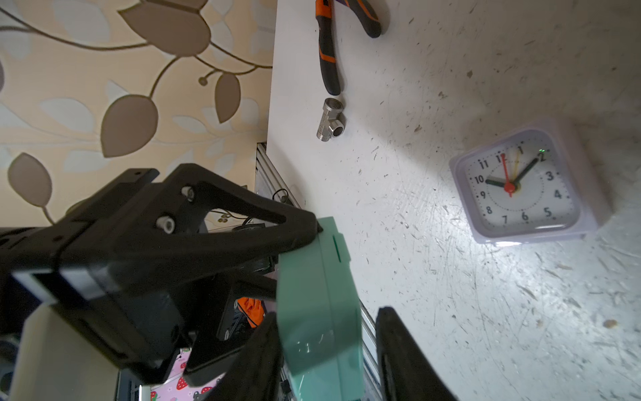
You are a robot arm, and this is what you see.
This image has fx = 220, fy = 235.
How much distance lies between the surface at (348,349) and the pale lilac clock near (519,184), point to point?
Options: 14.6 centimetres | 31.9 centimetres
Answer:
14.6 centimetres
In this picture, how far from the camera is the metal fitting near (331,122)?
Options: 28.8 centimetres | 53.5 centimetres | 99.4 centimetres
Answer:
28.8 centimetres
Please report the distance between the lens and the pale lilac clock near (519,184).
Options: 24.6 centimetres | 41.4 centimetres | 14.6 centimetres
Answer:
14.6 centimetres
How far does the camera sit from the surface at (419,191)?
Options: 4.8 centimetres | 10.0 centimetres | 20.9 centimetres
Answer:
20.9 centimetres
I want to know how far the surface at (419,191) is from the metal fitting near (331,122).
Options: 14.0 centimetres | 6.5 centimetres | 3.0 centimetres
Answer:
14.0 centimetres
